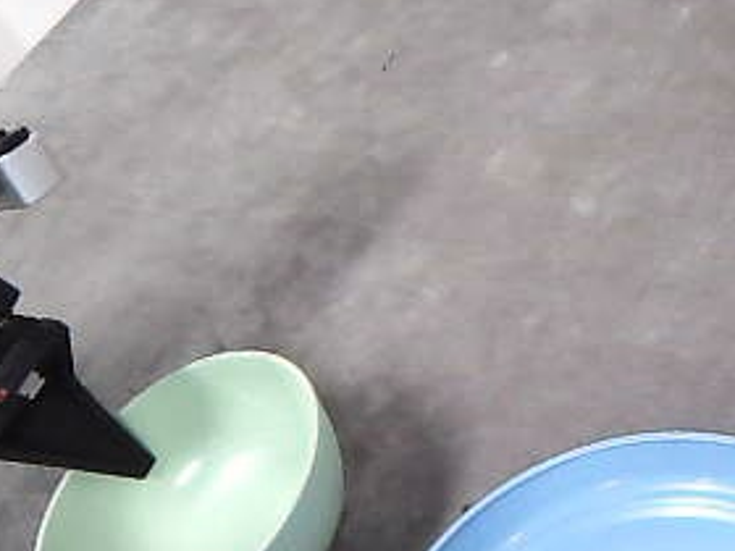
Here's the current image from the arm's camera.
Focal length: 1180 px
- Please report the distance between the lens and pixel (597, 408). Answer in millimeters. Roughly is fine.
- 476 millimetres
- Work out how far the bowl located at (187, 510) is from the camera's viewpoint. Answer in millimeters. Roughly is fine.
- 519 millimetres
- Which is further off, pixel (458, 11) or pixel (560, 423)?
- Pixel (458, 11)
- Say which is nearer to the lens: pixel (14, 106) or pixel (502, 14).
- Pixel (502, 14)
